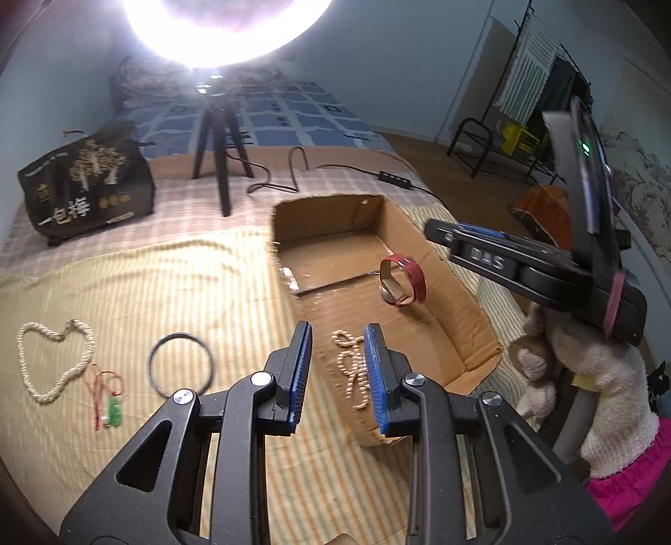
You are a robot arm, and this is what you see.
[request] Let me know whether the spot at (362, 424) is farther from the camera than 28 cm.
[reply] No.
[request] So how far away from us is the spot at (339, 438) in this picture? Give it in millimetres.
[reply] 195 mm.
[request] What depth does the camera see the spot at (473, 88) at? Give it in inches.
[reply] 61.4 in.
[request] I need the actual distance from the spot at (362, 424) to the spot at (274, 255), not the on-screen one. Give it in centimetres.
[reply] 16.2 cm.
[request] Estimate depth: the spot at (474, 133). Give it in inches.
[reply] 68.7 in.
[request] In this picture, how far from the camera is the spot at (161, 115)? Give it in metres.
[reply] 0.614 m.
